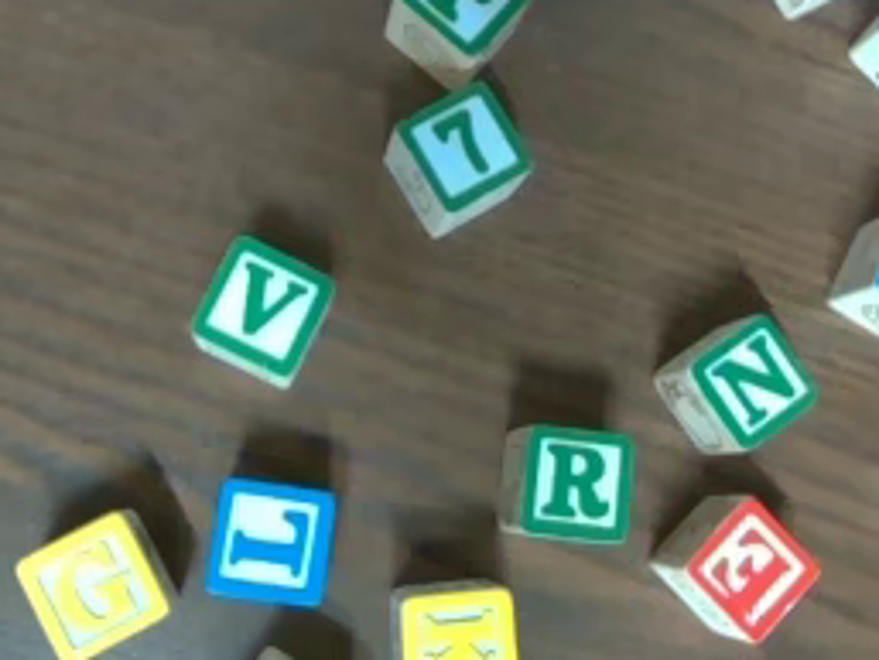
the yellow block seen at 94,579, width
3.3 centimetres
